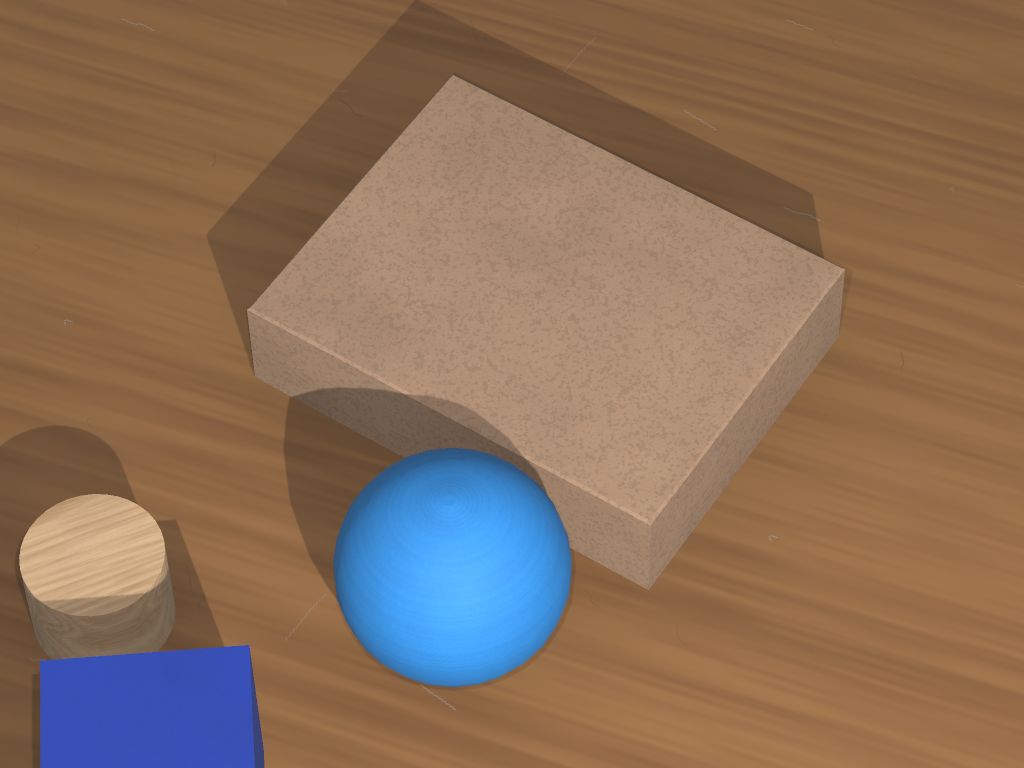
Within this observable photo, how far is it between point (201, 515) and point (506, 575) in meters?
0.122

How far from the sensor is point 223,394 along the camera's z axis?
1091mm

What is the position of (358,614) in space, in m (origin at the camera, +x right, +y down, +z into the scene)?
(-0.042, 0.063, 0.997)

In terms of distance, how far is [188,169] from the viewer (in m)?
1.143

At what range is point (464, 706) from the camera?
1.027 m

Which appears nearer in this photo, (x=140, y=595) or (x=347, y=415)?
(x=140, y=595)

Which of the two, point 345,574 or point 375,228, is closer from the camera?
point 345,574

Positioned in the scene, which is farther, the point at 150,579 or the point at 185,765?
the point at 150,579

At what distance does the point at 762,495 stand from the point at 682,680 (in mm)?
68

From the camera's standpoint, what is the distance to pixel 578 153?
3.604 feet

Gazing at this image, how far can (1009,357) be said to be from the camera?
3.594 feet

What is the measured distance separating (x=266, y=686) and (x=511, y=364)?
0.117 metres

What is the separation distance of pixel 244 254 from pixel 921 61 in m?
0.228

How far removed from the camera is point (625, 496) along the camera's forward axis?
1.025 meters

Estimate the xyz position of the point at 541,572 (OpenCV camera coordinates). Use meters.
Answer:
(0.008, 0.052, 0.992)

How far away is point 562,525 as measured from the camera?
3.310 feet

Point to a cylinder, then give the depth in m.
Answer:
[97, 579], 1.015 m

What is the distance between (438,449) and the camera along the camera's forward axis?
1014 millimetres
